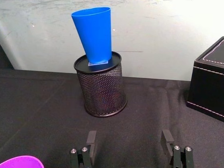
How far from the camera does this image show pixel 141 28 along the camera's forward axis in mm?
578

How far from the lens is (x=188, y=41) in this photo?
0.545 metres

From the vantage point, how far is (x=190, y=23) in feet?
1.668

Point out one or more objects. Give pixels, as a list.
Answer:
- mesh holder (102, 89)

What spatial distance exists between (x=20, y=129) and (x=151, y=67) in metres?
0.512

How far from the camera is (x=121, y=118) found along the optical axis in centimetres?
28.9

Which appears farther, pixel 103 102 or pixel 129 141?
pixel 103 102

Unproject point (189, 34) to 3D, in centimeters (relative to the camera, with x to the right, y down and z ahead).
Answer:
(26.6, -17.0, 52.9)

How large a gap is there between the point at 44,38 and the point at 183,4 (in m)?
0.621

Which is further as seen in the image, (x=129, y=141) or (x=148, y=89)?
(x=148, y=89)

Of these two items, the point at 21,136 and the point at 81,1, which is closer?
the point at 21,136

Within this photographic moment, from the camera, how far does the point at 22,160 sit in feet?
0.545

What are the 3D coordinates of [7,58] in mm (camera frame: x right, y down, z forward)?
(-552, -133, 854)

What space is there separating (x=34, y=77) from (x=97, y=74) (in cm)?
30.2

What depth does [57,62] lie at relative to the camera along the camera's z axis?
834 millimetres

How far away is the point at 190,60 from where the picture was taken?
58.0cm

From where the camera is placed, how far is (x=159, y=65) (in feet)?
2.097

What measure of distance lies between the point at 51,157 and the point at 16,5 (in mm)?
749
